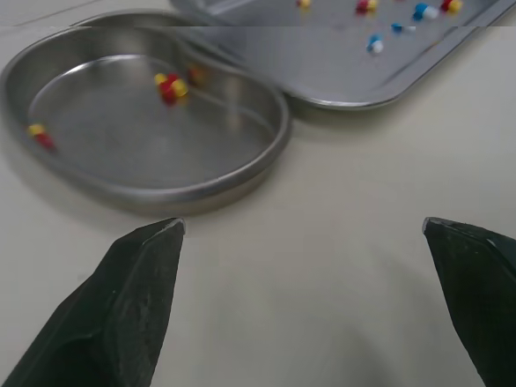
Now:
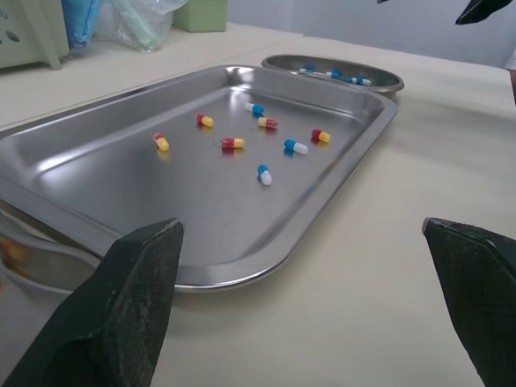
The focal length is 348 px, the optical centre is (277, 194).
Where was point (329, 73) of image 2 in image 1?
out of view
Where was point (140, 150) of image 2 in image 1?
[286, 3]
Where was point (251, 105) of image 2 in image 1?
out of view
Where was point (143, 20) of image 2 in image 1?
out of view
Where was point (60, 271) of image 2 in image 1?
[255, 75]
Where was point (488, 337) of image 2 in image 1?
on the gripper
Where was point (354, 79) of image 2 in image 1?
out of view
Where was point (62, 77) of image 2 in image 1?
out of view
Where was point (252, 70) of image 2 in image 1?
out of view
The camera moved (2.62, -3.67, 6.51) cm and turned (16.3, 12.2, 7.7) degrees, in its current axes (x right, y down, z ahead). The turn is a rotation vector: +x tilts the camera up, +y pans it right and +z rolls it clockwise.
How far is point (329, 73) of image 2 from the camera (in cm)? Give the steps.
Match in image 1: out of view, so can't triangulate
Depth ≈ 46.9 cm
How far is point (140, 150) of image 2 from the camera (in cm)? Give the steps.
Match in image 1: (286, 3)
Lens distortion: small
With the camera's turn undone = (286, 3) rotated by (-16.3, -12.2, -7.7) degrees = (196, 120)
Shift in x = 196 − 140 = 56 px
Pixels from centre = 196 − 277 = -81 px
Depth = (focal length × move right − pixels from centre × move ahead) ÷ shift = (348 × 2.62 − (-81) × 6.51) ÷ 56 = (911.76 − (-527.31)) ÷ 56 = 1439.07 ÷ 56 = 25.7 cm
